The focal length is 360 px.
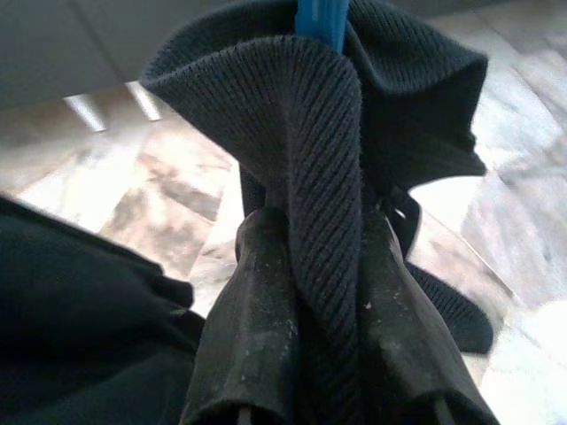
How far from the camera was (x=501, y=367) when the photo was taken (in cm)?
63.3

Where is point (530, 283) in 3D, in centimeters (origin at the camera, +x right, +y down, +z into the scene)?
(48.3, 14.1, 70.1)

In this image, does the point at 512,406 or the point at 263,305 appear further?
the point at 512,406

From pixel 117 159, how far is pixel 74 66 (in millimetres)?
265

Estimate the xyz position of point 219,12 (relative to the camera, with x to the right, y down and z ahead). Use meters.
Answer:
(-0.014, -0.042, 0.075)

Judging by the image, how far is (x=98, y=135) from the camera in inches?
43.01

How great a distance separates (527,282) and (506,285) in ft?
0.135

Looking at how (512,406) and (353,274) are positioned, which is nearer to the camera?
(353,274)

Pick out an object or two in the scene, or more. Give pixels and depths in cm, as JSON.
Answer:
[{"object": "black garment", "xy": [311, 177], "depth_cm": 6.0}]

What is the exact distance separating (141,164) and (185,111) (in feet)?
3.333

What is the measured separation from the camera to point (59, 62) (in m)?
0.852

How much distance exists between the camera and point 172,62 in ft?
0.247

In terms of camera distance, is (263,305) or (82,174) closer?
(263,305)

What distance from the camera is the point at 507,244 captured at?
0.750 m

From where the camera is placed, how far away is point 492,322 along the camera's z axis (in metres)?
0.675

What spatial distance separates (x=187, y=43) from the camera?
75mm

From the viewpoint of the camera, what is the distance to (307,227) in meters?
0.060

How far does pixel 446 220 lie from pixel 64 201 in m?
0.995
